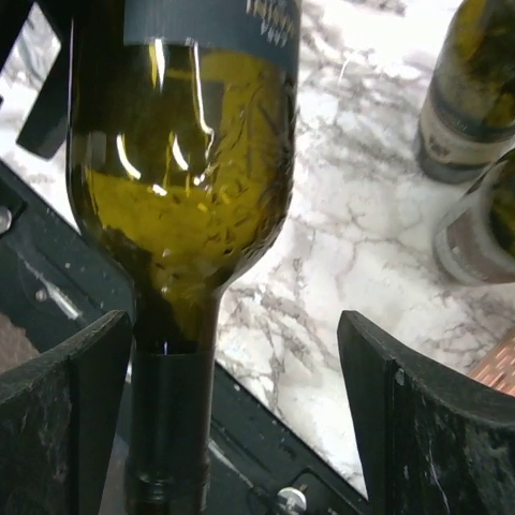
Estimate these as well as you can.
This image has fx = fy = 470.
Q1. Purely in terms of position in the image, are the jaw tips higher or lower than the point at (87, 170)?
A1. lower

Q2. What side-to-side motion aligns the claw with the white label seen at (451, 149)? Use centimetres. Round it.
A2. 15 centimetres to the right

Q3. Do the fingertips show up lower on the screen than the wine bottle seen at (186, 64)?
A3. yes

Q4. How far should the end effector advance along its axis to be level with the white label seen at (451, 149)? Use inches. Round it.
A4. 8 inches

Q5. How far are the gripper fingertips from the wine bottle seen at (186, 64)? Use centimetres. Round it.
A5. 8 centimetres

